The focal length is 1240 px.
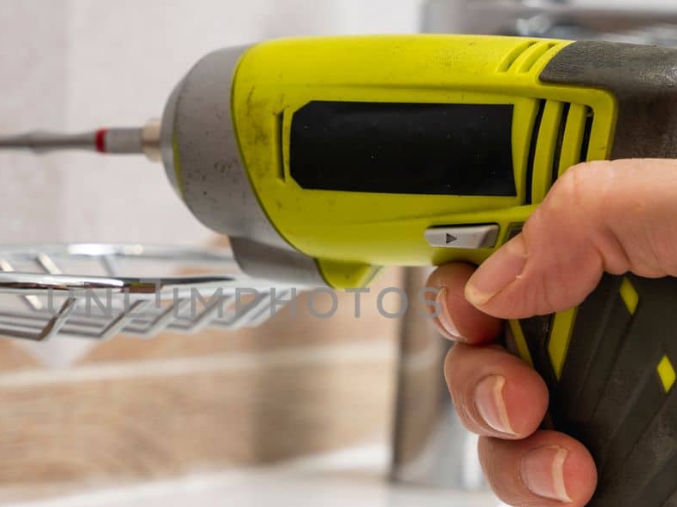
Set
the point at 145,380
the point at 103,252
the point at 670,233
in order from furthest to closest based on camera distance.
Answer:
the point at 145,380
the point at 103,252
the point at 670,233

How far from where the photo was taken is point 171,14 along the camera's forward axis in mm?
680

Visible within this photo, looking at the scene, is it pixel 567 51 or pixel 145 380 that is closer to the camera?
pixel 567 51

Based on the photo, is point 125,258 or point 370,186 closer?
point 370,186

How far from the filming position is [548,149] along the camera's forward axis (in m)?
0.38

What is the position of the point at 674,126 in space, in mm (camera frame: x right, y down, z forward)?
(96, -36, 370)

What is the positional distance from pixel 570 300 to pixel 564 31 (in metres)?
0.32

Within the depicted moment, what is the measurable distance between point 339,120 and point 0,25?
9.3 inches

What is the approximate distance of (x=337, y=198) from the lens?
41cm

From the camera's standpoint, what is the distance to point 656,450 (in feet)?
1.25

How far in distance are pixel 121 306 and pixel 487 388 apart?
15 cm

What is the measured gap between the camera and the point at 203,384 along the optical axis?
0.70 m

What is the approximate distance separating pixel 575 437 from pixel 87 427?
30 cm

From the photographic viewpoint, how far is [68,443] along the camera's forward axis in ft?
2.02

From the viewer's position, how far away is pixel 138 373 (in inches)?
25.9

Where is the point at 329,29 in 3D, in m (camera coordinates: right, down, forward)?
(-0.01, -0.14, 0.81)

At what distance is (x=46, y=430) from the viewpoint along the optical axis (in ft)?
1.98

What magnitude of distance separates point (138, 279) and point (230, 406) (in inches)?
13.3

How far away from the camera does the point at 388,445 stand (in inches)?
33.5

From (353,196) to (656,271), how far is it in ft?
0.32

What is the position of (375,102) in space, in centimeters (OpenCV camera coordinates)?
(1, -5, 40)

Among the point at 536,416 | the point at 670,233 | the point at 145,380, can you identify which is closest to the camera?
the point at 670,233

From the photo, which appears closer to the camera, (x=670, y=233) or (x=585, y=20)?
(x=670, y=233)
